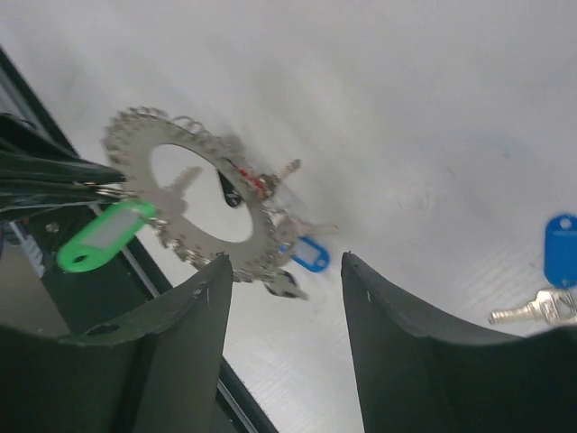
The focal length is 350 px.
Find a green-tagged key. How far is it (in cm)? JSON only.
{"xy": [95, 245], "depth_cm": 14.3}
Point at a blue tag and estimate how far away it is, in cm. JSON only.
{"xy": [560, 268], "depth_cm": 23.1}
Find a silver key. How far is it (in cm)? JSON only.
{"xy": [554, 306], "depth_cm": 23.5}
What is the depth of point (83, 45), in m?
0.41
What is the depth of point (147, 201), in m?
0.17
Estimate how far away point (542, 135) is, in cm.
23.4
